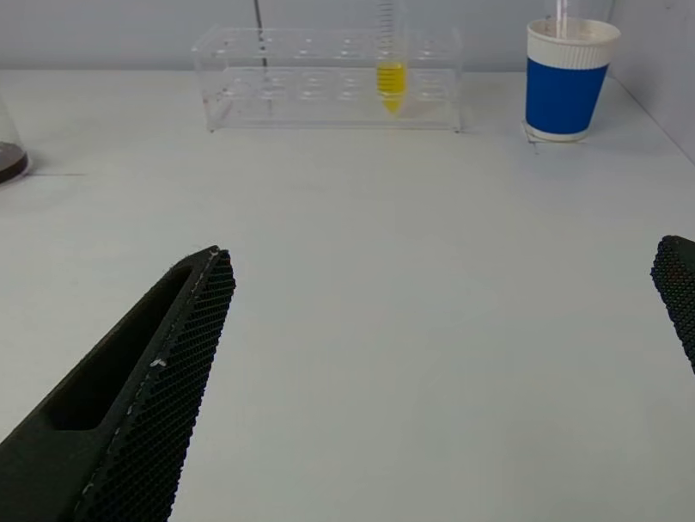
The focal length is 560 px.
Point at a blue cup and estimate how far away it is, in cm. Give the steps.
Location: (565, 58)
Endpoints: (571, 140), (574, 19)
Apparent span = √((574 − 571)² + (140 − 19)²) = 121 px
True span ≈ 10.6 cm
Depth = focal length × true span / apparent span = 560 × 10.6 / 121 = 49.1 cm
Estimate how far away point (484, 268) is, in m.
0.36
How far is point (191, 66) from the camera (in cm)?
67.3
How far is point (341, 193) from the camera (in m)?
0.43
